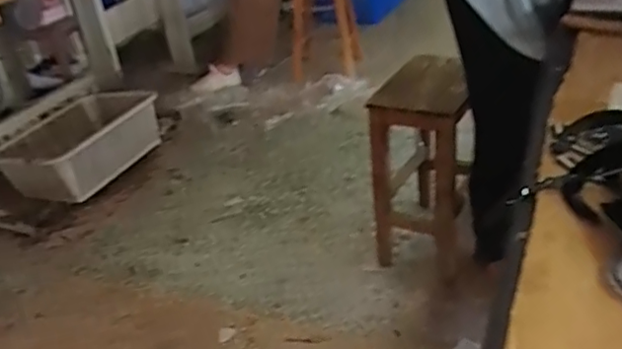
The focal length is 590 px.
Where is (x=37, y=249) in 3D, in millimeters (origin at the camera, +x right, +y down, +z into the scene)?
(-965, 266, 2083)

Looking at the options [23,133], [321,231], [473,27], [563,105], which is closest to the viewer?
[563,105]

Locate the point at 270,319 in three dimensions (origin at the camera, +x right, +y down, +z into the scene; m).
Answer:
(-0.111, 0.393, 1.597)

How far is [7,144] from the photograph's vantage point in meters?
2.592

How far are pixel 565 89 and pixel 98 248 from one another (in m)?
1.778

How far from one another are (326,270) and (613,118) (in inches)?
48.75

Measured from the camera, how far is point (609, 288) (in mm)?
450

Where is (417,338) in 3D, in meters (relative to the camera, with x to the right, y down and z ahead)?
(0.267, 0.413, 1.485)

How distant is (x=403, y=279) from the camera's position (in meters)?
1.668

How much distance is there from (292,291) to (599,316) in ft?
4.161

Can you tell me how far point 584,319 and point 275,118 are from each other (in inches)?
91.09

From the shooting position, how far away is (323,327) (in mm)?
1529

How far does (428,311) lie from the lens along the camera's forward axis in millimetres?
1555

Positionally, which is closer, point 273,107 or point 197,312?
point 197,312

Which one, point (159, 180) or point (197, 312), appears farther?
point (159, 180)

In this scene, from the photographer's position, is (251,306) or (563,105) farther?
(251,306)

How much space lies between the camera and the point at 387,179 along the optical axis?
153.8 cm

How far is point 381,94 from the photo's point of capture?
4.824 ft

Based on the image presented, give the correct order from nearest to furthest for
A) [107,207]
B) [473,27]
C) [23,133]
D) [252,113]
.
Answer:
[473,27], [107,207], [23,133], [252,113]

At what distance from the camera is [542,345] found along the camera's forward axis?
422 mm

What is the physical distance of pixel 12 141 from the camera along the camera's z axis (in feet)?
8.540

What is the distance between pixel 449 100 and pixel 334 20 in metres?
1.571

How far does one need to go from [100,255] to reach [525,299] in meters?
1.901
